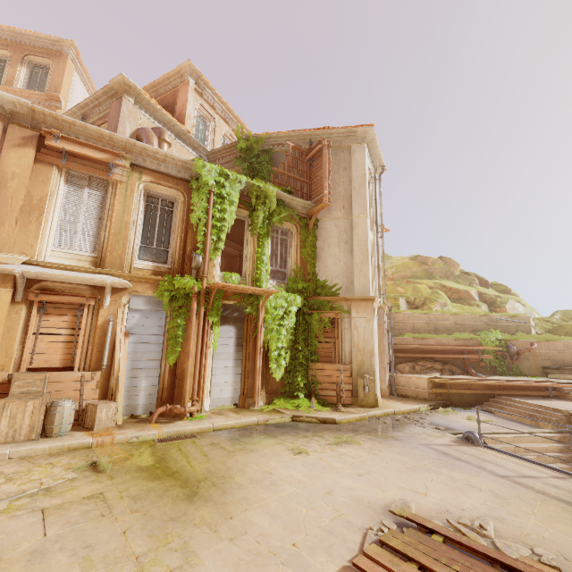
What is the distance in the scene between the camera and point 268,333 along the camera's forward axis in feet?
37.9

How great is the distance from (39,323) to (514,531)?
37.2 ft

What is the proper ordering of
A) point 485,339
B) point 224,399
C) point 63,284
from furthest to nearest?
point 485,339 > point 224,399 > point 63,284

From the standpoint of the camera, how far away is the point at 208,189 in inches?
424

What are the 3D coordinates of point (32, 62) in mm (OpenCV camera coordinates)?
(-15684, -13858, 17703)

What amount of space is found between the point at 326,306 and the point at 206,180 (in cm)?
711

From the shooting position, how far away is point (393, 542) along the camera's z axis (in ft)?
12.1

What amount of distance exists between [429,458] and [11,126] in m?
14.3

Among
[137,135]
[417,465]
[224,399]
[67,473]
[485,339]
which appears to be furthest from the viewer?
[485,339]

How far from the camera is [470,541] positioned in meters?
3.74

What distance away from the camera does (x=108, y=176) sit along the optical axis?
949cm

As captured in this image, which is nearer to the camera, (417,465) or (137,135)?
(417,465)

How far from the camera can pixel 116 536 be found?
3822mm

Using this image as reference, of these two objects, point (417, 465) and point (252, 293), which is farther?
point (252, 293)

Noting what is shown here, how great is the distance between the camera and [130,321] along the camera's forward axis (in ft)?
30.9

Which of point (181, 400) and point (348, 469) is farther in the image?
point (181, 400)

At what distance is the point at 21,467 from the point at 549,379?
66.7 feet

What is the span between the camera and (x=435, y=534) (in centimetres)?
390

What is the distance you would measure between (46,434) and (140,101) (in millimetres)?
13050

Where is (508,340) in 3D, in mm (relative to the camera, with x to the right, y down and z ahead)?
(12335, 2991, 15820)

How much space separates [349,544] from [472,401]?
12.2 m

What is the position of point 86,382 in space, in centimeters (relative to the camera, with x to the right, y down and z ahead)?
(-579, 281, 830)

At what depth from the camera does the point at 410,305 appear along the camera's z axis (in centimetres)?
2225
